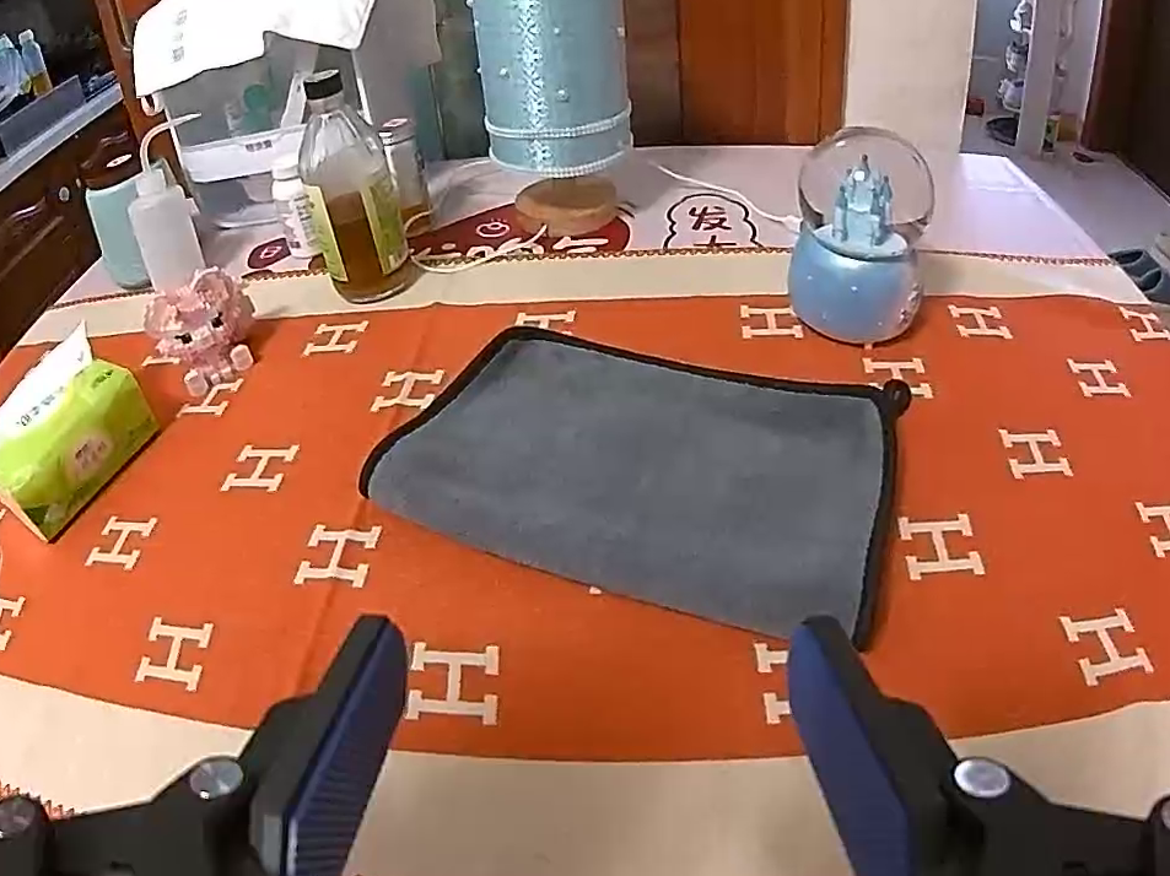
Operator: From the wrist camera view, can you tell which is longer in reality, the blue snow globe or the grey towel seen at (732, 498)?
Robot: the grey towel
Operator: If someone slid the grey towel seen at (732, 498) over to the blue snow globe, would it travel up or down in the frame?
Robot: up
